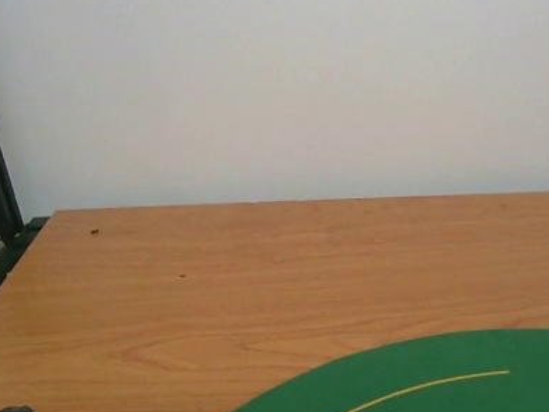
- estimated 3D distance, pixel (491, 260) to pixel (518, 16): 20.6 cm.
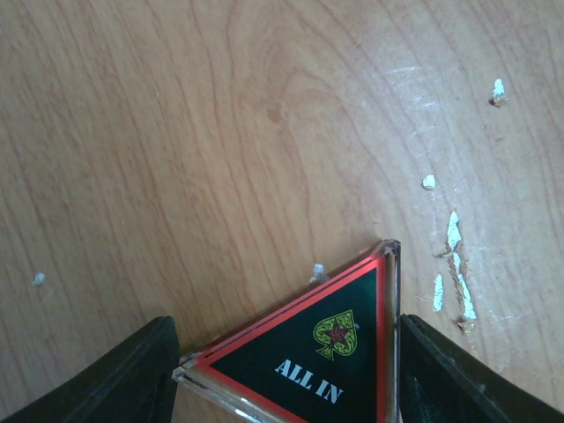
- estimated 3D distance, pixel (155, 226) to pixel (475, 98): 9.8 cm.
